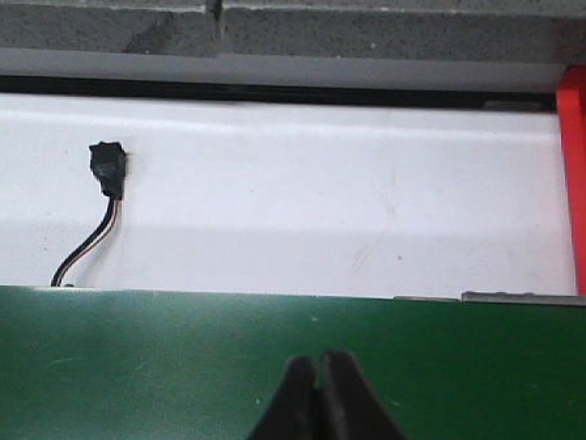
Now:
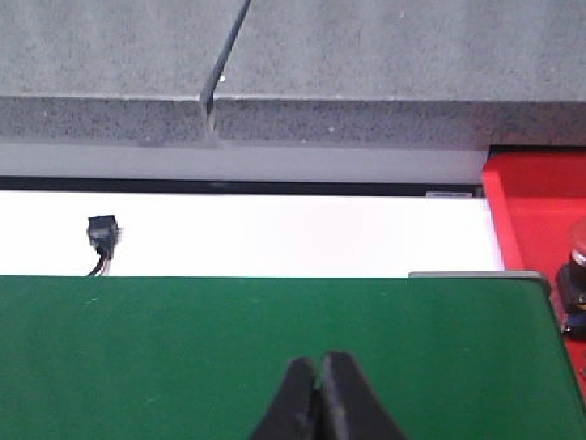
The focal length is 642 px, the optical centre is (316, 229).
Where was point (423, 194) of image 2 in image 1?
[480, 105]
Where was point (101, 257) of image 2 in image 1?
[110, 199]
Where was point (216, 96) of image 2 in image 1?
[226, 5]
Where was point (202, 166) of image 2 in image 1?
[214, 72]
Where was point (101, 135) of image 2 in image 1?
[89, 46]
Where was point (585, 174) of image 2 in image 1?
out of view
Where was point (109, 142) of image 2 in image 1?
[100, 52]
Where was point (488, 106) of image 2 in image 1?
[580, 24]
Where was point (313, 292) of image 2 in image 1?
[349, 321]
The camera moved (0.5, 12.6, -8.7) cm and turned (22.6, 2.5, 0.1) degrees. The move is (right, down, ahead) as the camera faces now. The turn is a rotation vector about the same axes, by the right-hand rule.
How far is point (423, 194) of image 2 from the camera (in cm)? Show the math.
In image 1: (480, 105)
Lens distortion: small
With the camera's turn undone = (480, 105) rotated by (-22.6, -2.5, -0.1) degrees = (451, 361)
Shift in y = 361 - 194 = 167 px
Pixels from centre = 361 - 229 = 132 px
Depth = (focal length · move down - pixels from centre · move ahead) / shift = (642 · 12.6 - 132 · (-8.7)) / 167 = (8089.2 - (-1148.4)) / 167 = 9237.6 / 167 = 55.3 cm
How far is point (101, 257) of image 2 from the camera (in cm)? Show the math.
In image 1: (110, 199)
Lens distortion: small
With the camera's turn undone = (110, 199) rotated by (-22.6, -2.5, -0.1) degrees = (64, 464)
Shift in y = 464 - 257 = 207 px
Pixels from centre = 464 - 229 = 235 px
Depth = (focal length · move down - pixels from centre · move ahead) / shift = (642 · 12.6 - 235 · (-8.7)) / 207 = (8089.2 - (-2044.5)) / 207 = 10133.7 / 207 = 49.0 cm
